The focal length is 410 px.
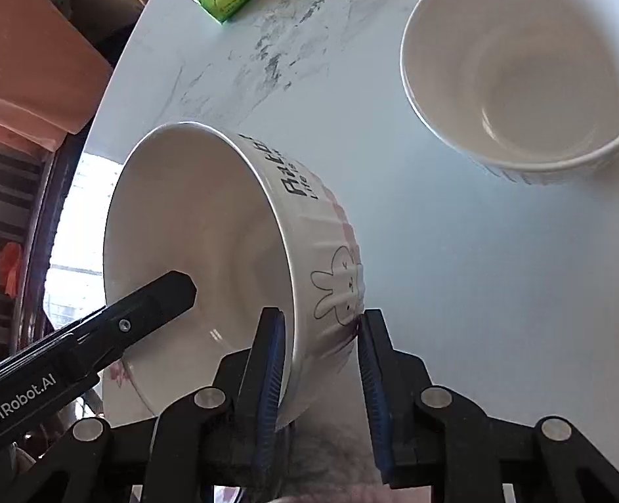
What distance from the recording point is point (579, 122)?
154 mm

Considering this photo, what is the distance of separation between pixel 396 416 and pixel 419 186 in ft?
0.495

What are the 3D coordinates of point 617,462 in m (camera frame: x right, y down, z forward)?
(0.134, 0.098, 0.122)

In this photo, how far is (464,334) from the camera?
17.9cm

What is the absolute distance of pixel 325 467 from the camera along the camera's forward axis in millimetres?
208

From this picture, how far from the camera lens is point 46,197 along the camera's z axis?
1.905 metres

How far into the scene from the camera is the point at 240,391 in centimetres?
8.4

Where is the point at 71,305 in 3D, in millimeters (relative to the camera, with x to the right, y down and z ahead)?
(-298, 72, 442)

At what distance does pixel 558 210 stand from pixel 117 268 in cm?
20.2

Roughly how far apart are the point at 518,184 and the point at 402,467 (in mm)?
153

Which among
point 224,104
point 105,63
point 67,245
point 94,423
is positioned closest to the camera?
point 94,423

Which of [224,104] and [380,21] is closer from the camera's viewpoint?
[380,21]

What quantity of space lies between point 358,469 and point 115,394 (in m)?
0.204

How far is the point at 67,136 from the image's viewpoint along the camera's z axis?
1.834 meters

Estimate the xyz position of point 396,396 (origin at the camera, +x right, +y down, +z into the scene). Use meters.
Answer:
(0.018, 0.031, 0.081)

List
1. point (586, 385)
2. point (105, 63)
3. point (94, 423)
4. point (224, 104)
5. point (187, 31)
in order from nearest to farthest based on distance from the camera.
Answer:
point (94, 423) → point (586, 385) → point (224, 104) → point (187, 31) → point (105, 63)

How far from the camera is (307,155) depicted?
9.97 inches

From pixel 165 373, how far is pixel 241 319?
0.043 metres

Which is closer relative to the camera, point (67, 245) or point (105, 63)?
point (67, 245)

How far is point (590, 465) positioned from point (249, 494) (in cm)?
18.7

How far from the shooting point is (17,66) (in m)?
1.405

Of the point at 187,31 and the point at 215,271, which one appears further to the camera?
the point at 187,31

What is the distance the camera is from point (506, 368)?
0.164 meters
